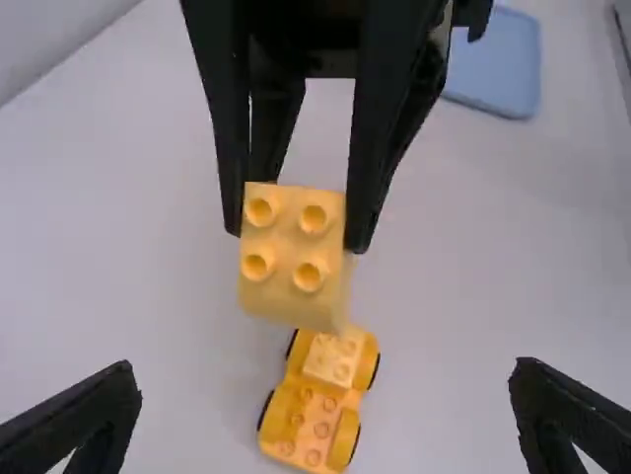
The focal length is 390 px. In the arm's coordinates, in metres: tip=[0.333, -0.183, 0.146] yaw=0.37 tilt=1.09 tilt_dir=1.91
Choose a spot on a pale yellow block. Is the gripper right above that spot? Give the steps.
Pale yellow block: pixel (294, 276)
Where the gripper would land: (311, 462)
Error right in the image ≈ -0.009 m
Error up in the image ≈ 0.027 m
Image right, in the arm's axes = (cos(yaw), sin(yaw)) = (cos(0.37), sin(0.37)) = (0.932, 0.362)
Image up, in the arm's axes = (-sin(yaw), cos(yaw)) = (-0.362, 0.932)
Move = error right × image right + error up × image up = -0.009 × (0.932, 0.362) + 0.027 × (-0.362, 0.932) = (-0.018, 0.022) m
Target = tip + move = (0.333, -0.183) + (-0.018, 0.022) = (0.315, -0.161) m
Distance to move = √((-0.018)² + 0.022²) = 0.028 m
Lined up (within 0.02 m)? 0.028 ≥ 0.02, so no
